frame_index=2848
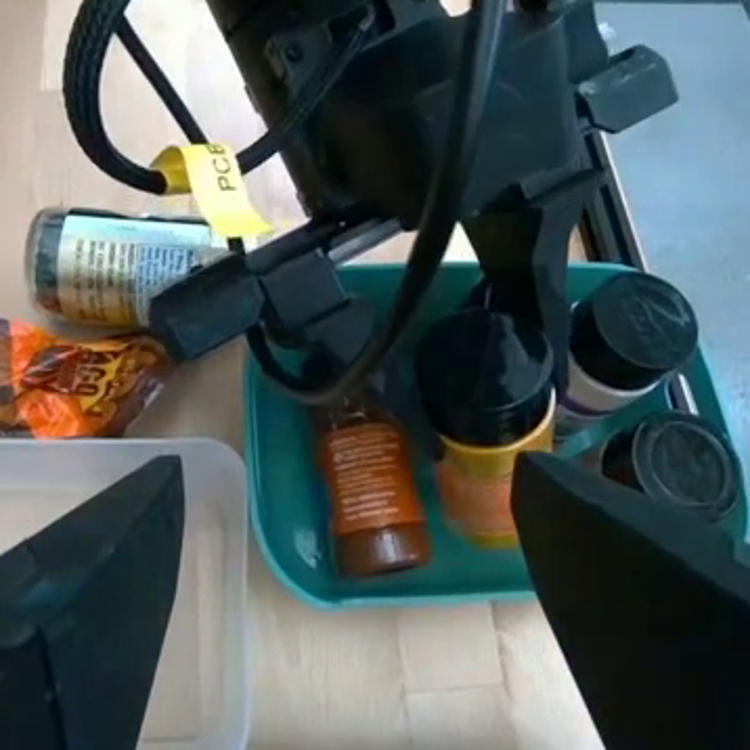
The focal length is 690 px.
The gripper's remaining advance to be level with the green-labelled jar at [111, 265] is 0.230 m.
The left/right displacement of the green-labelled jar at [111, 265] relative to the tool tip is 0.089 m left.
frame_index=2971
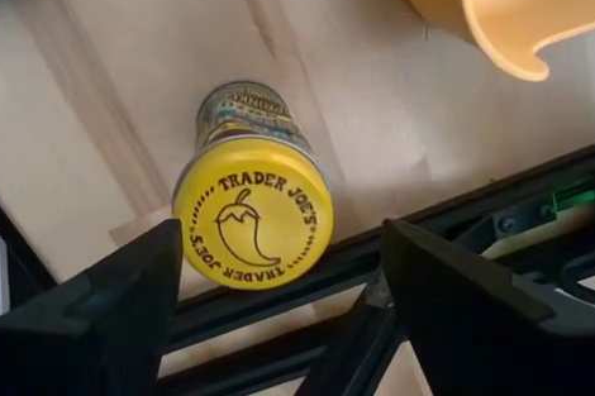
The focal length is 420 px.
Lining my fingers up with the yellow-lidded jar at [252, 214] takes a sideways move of 0.009 m left.
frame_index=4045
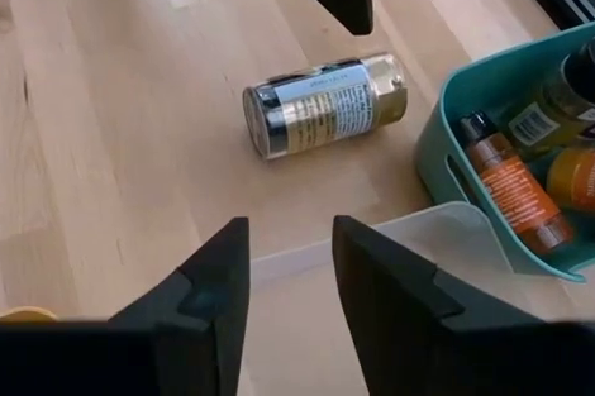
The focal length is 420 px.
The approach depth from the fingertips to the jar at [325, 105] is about 0.190 m.
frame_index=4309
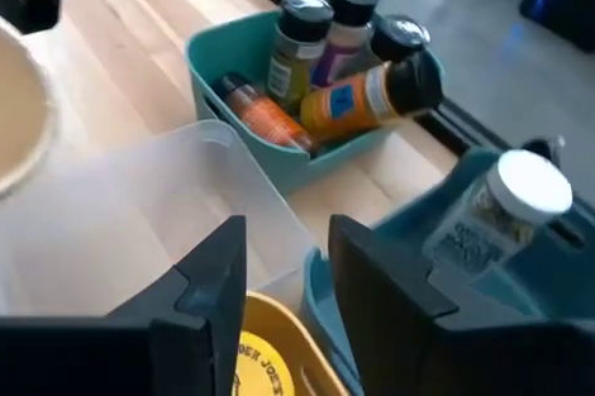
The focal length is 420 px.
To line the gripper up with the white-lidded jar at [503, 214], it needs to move 0.148 m right.
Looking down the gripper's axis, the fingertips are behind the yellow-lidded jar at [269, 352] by 0.037 m.
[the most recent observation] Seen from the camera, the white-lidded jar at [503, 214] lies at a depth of 0.255 m.
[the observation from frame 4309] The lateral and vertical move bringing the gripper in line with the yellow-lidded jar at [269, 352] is 0.002 m left and 0.076 m down.
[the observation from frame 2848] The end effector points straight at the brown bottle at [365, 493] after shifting 0.029 m right and 0.101 m down.
